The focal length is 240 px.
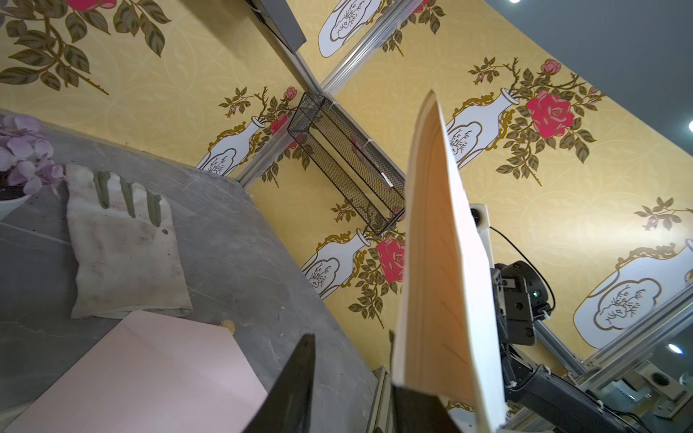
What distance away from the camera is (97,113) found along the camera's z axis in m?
0.451

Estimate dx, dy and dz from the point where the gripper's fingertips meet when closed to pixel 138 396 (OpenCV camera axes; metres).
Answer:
(-0.218, 0.131, 0.155)

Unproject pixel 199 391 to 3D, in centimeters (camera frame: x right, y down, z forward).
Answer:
(-18.3, 21.0, 29.7)

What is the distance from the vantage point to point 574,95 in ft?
2.198

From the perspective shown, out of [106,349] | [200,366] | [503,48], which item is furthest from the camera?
[503,48]

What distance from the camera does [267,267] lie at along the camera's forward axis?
59.8 centimetres

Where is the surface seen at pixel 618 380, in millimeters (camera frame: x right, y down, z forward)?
(616, 366, 551)

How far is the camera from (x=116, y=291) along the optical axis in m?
0.294

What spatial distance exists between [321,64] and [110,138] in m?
0.559

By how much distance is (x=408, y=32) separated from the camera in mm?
806

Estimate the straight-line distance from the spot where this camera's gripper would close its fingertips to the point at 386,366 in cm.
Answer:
73.4

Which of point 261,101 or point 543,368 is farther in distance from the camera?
point 261,101

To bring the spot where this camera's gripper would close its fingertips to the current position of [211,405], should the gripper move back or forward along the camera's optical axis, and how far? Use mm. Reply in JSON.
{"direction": "forward", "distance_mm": 202}

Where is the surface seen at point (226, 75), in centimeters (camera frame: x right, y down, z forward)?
(-29.2, -29.8, 57.5)

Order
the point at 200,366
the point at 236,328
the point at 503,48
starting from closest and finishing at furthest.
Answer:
the point at 200,366, the point at 236,328, the point at 503,48

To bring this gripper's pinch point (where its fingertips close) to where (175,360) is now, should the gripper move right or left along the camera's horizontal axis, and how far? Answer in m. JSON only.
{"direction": "left", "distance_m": 0.215}

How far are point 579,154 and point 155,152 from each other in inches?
42.90

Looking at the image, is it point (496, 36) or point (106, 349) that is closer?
point (106, 349)

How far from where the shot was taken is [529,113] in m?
0.694

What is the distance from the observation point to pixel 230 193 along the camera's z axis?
0.715 meters

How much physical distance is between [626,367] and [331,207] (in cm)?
81.3

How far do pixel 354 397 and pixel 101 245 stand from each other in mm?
516

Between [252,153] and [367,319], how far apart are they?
63.3cm

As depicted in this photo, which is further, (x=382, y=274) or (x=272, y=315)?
(x=382, y=274)

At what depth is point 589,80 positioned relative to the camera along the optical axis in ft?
2.194

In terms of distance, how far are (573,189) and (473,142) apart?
0.279 m

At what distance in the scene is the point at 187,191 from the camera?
55.6 centimetres
